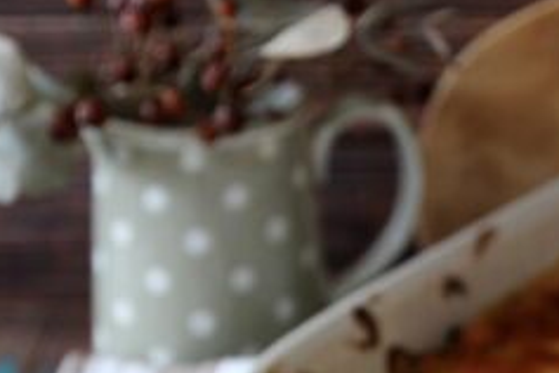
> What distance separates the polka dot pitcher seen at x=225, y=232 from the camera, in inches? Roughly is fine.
42in from the camera.
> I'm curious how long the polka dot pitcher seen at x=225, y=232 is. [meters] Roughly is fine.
Probably 0.12m.
